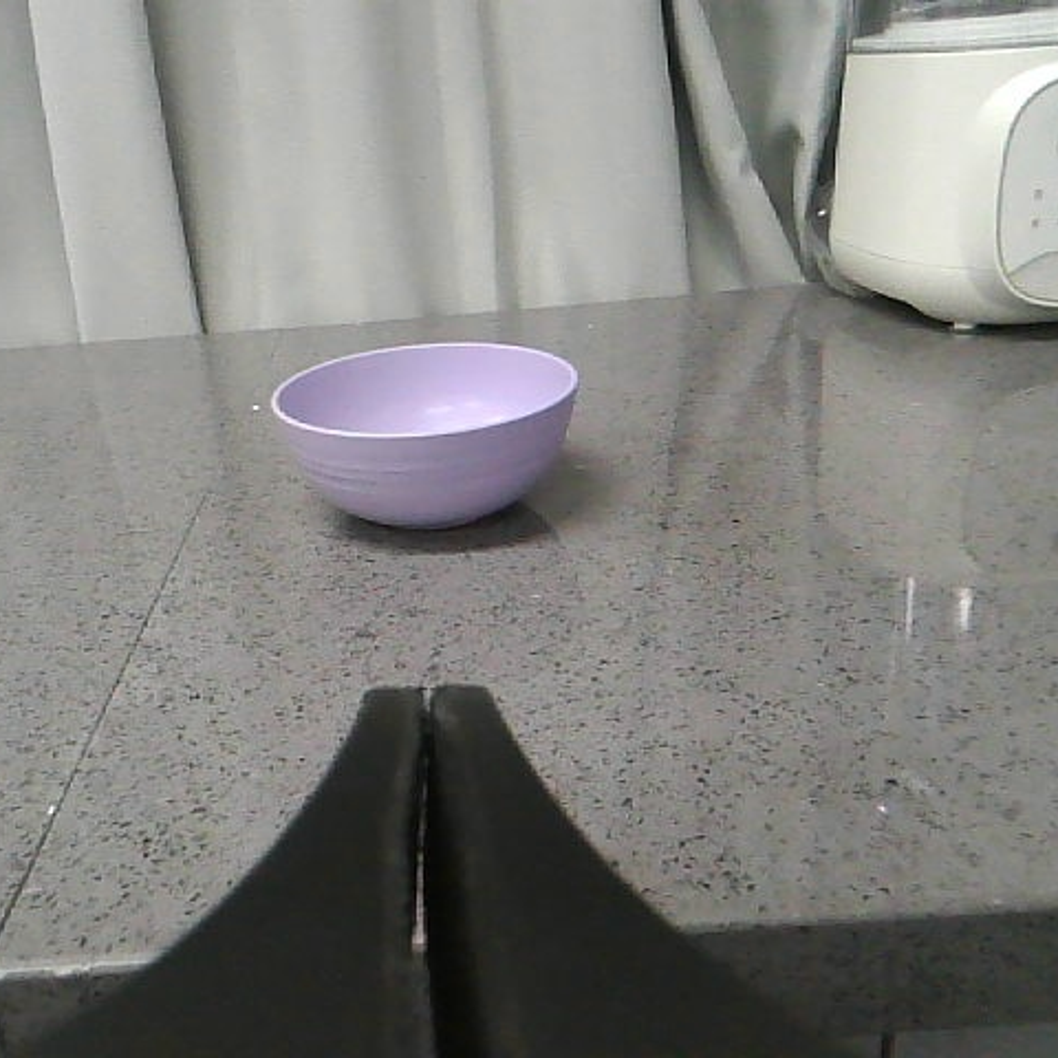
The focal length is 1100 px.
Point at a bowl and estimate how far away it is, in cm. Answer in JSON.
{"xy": [382, 406], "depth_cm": 53.3}
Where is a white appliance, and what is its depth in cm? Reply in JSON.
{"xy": [986, 137], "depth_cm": 62.0}
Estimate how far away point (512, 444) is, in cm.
43.1
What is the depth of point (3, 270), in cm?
84.3
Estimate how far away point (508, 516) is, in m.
0.483
